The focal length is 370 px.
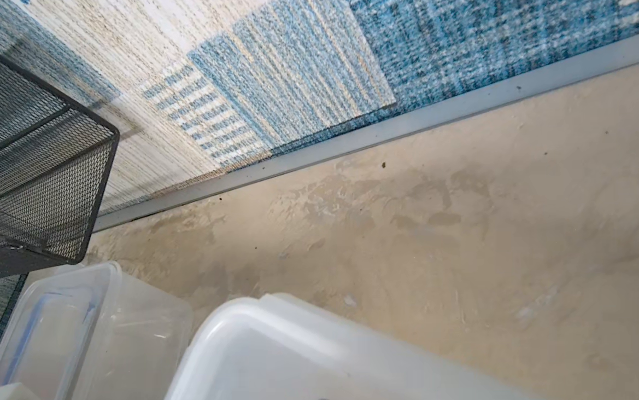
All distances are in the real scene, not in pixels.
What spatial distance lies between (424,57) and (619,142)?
0.134 m

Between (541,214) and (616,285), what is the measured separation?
4.7cm

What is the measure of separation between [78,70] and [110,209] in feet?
0.709

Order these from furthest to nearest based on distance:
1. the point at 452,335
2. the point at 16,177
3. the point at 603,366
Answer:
the point at 16,177 → the point at 452,335 → the point at 603,366

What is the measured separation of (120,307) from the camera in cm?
26.9

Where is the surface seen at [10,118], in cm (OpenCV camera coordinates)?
(-32.3, -7.8, 38.5)

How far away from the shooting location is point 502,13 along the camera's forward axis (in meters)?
0.251

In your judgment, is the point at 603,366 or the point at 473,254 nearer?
the point at 603,366

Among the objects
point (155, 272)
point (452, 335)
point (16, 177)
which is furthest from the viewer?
point (16, 177)

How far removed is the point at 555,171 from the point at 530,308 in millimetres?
75

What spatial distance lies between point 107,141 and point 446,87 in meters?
0.316

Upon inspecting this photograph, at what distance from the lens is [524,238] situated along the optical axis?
0.675ft

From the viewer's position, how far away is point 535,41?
26.3cm

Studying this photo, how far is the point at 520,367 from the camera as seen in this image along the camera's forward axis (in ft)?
0.590

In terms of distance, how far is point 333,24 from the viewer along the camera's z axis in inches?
10.70

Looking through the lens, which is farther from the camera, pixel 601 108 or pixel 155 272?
pixel 155 272

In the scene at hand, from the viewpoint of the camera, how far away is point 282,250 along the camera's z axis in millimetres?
300

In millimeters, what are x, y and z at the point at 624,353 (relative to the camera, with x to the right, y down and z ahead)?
(135, 64, 162)

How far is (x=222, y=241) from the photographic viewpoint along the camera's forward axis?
34.7cm

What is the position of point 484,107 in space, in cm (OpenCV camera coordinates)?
(12.1, -6.3, 28.0)

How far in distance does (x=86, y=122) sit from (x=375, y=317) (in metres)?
0.320

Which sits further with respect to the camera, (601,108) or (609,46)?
(609,46)

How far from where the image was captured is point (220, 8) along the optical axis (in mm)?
273
